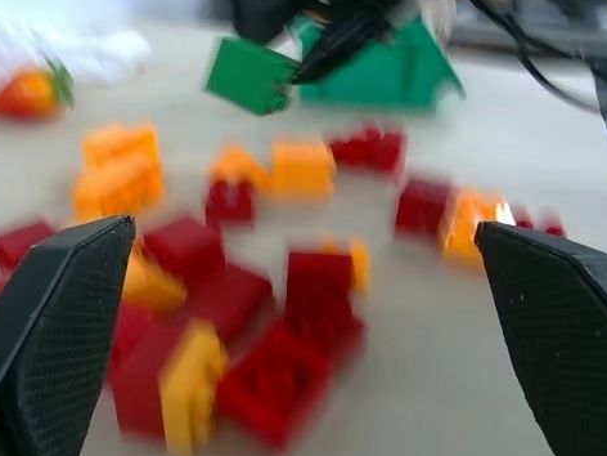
The estimated distance from the teal bin near <400, 68> to the green block near <250, 74> is 26.4 cm.
The estimated depth of the green block near <250, 74> from the camera is 33.0 cm.
The distance of the point at <107, 67> from the point at <288, 290> is about 48.1 cm.
Going straight from the point at <22, 59> to the point at <163, 240> covers 40.0 cm.
From where the picture was taken, the teal bin near <400, 68> is about 54.3 cm away.
